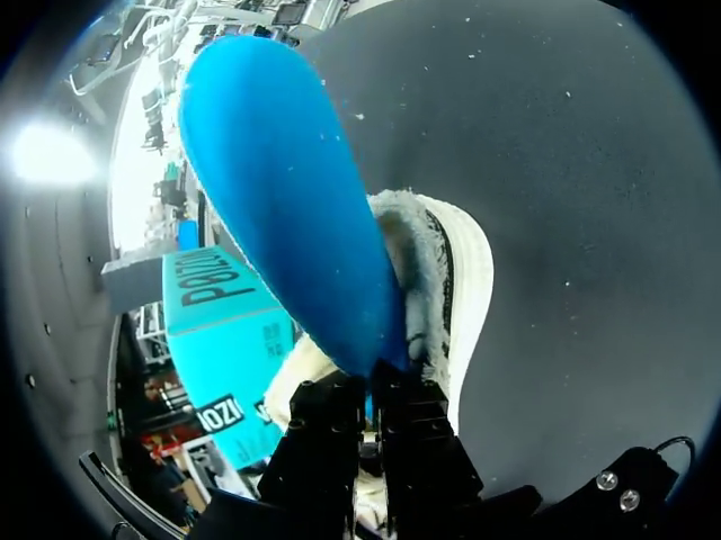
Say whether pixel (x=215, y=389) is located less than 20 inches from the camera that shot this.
yes
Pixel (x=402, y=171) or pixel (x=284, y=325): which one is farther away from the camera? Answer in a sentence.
Pixel (x=284, y=325) is further away.
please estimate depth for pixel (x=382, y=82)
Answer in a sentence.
I'd say 5 inches.
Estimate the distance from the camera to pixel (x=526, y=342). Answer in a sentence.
The camera is 4 inches from pixel (x=526, y=342).
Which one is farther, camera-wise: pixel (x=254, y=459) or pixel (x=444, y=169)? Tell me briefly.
pixel (x=254, y=459)
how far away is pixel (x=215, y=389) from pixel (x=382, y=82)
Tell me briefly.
Approximately 14 inches.
